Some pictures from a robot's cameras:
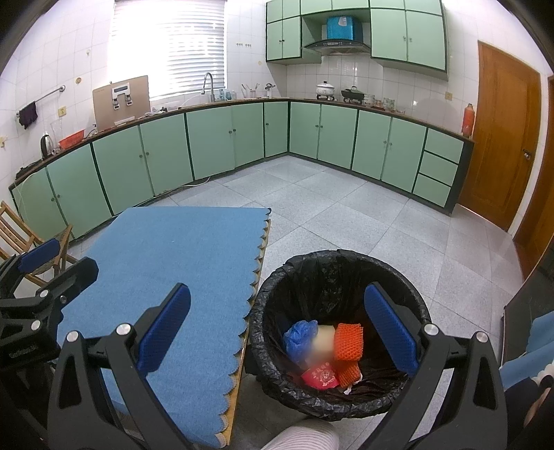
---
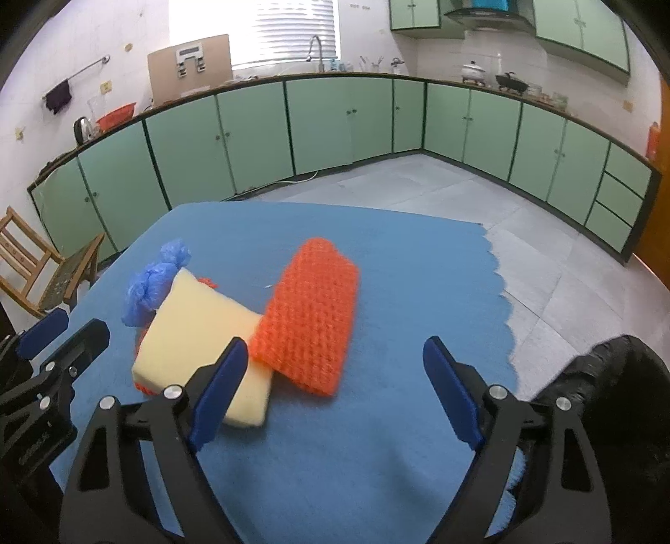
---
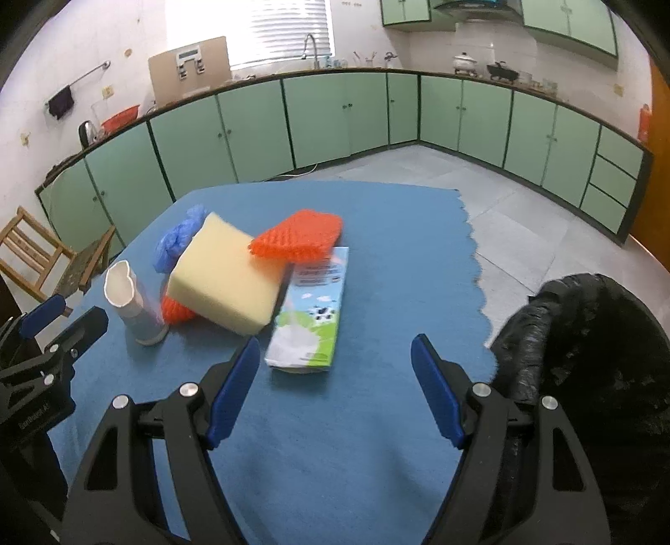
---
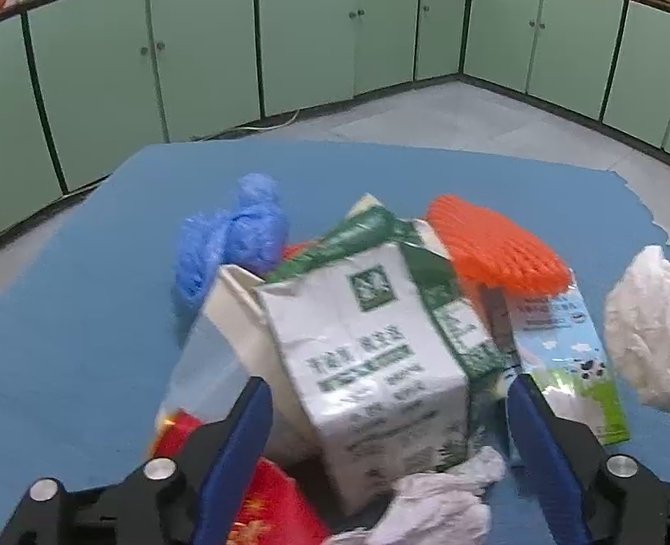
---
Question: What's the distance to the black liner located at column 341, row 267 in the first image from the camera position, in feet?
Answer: 1.5 ft.

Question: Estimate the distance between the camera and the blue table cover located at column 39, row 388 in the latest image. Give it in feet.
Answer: 0.7 ft.

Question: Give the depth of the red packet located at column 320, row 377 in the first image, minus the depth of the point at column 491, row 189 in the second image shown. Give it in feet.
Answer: -3.8 ft.

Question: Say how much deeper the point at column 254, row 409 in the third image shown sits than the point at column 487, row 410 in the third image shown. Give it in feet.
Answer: 0.3 ft.

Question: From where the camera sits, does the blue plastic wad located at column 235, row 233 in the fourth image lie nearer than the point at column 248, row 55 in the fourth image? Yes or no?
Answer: Yes.

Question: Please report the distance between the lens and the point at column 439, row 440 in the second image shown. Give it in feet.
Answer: 0.4 ft.

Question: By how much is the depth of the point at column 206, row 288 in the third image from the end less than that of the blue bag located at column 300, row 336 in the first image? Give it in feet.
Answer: 0.8 ft.

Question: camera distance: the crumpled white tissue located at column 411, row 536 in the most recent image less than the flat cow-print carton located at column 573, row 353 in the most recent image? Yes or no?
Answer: Yes.

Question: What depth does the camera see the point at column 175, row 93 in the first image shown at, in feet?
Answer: 5.7 ft.

